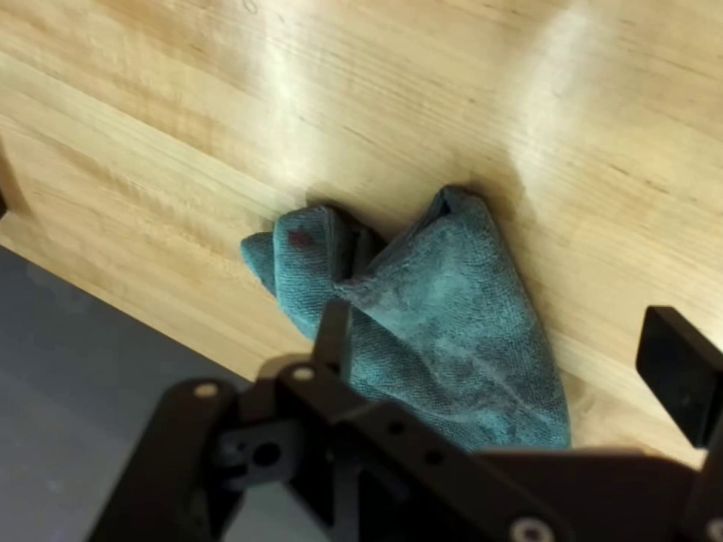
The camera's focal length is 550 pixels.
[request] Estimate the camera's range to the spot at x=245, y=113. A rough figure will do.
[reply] Roughly 29 centimetres
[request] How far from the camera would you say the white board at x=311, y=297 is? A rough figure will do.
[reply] No white board in view
